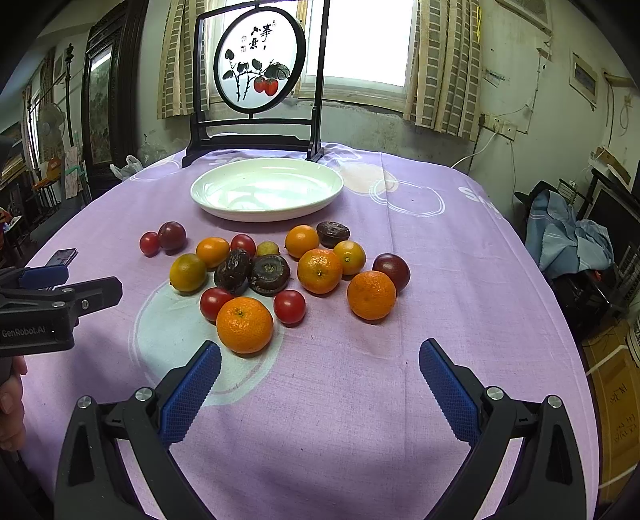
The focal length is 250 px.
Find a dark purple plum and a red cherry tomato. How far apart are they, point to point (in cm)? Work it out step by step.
Dark purple plum: at (392, 271), depth ~ 23.4 cm
Red cherry tomato: at (289, 306), depth ~ 20.8 cm
Gap in the image plane ~ 10.1 cm
Depth gap = 23.4 - 20.8 = 2.6 cm
Total distance = sqrt(gap in the image plane**2 + depth gap**2) = sqrt(10.1**2 + 2.6**2) = 10.4 cm
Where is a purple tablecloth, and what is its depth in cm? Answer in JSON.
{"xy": [400, 380], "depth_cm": 17.8}
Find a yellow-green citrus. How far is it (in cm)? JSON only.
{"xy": [187, 272], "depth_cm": 21.8}
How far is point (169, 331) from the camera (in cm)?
19.4
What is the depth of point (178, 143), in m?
1.19
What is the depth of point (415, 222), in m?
0.36
